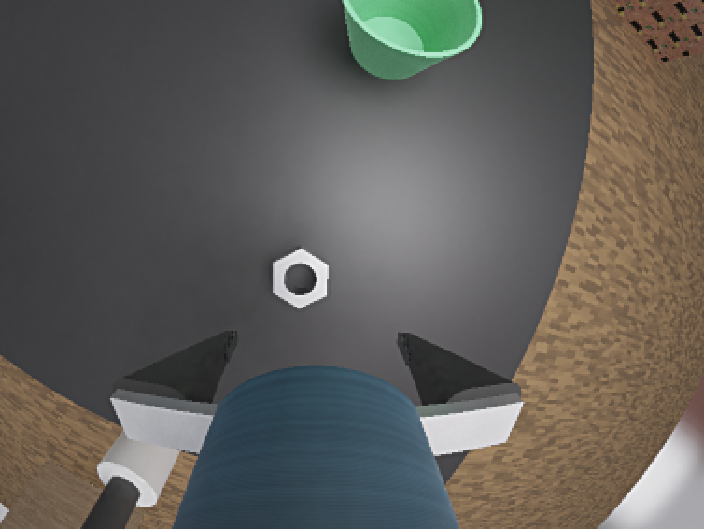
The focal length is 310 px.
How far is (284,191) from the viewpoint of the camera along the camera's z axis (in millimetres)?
227

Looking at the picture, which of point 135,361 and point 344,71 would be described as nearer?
point 344,71

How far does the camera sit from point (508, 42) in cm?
21.9

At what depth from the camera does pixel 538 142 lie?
0.243 meters

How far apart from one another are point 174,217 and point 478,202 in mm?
250

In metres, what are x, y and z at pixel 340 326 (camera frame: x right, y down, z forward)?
(-0.009, 0.051, 0.254)

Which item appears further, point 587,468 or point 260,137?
point 587,468

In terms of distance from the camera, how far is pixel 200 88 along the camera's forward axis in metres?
0.200

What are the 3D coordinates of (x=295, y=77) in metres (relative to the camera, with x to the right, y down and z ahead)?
(-0.040, -0.144, 0.209)

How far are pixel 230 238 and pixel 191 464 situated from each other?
1.500m

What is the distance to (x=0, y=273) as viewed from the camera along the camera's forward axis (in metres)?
0.197

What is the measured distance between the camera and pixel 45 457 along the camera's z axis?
1070mm

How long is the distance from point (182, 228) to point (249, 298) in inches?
3.09

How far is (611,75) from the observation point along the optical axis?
3.282 feet

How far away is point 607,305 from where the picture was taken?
1.241m

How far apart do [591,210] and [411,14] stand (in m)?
1.383

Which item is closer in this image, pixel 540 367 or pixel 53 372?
pixel 53 372
